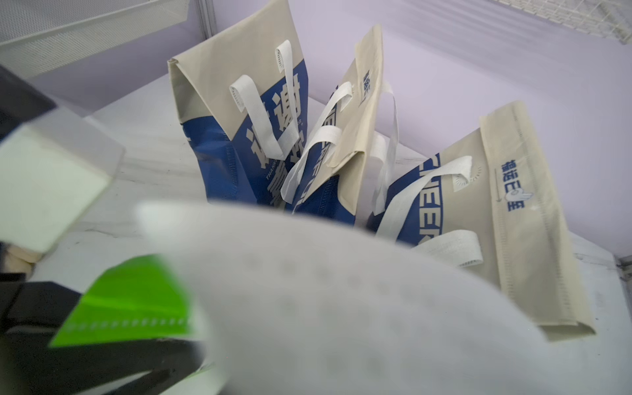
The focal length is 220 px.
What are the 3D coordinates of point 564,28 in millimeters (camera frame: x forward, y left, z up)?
(336, -384, 233)

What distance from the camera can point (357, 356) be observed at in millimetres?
62

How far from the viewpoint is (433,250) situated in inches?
7.16

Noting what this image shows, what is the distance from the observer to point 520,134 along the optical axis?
0.190 meters

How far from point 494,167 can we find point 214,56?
10.72 inches

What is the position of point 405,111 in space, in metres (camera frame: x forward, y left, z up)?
(0.529, -0.222, 0.182)

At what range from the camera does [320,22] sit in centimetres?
49.8

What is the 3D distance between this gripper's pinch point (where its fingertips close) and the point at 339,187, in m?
0.129

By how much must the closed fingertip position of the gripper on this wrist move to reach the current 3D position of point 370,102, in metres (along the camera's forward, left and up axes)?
(0.081, -0.046, 0.117)

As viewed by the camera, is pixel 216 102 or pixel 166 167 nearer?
pixel 216 102

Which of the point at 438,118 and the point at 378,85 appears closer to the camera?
the point at 378,85

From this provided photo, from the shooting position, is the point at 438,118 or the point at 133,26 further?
the point at 438,118

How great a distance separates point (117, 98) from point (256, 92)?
0.494 meters

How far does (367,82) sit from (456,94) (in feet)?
1.159

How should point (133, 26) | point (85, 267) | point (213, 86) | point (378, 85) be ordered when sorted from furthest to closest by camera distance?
point (133, 26), point (85, 267), point (213, 86), point (378, 85)

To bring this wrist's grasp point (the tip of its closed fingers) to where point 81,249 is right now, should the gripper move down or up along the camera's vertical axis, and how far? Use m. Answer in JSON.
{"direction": "down", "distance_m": 0.028}

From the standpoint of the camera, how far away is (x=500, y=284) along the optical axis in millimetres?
138

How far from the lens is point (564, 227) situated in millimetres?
133

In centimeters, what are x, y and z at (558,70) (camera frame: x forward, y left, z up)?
(36.7, -40.9, 18.9)

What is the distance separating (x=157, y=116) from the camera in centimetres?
48.8

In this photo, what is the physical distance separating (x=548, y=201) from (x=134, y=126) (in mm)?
633

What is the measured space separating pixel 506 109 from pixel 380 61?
130 millimetres

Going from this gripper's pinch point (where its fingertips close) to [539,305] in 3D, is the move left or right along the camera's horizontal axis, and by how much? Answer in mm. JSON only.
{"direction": "right", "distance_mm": 120}

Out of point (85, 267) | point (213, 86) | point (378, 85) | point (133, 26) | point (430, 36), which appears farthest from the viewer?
point (430, 36)

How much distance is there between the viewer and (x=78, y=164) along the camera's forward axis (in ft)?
0.177

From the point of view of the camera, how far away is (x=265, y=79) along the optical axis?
0.918ft

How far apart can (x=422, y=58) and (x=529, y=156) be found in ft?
1.178
